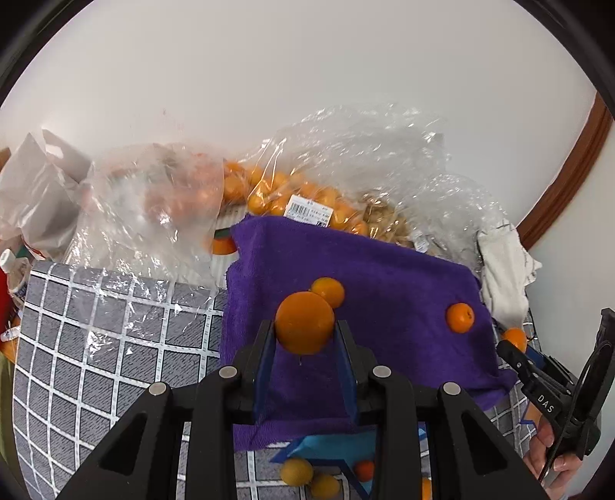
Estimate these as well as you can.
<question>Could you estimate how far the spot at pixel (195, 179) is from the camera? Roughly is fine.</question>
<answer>~24 centimeters</answer>
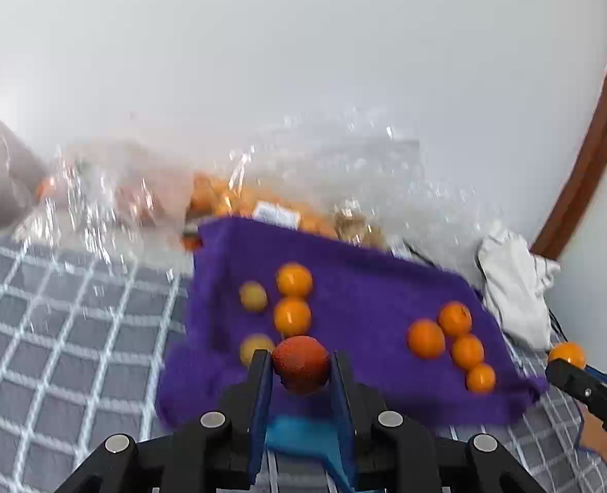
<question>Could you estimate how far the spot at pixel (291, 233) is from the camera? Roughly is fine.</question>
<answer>~36 centimeters</answer>
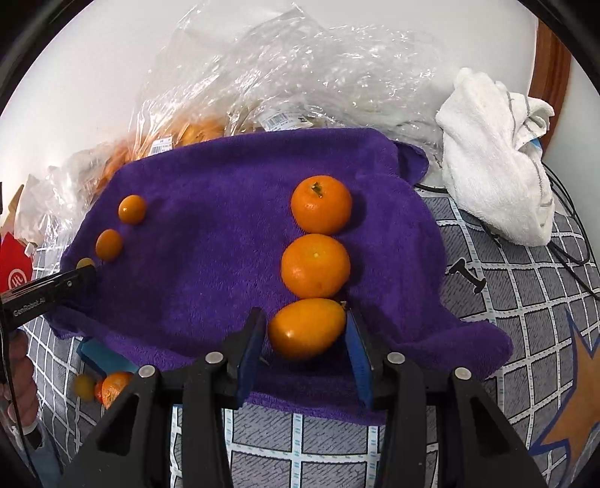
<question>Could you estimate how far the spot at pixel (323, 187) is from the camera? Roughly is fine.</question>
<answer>~14 centimeters</answer>
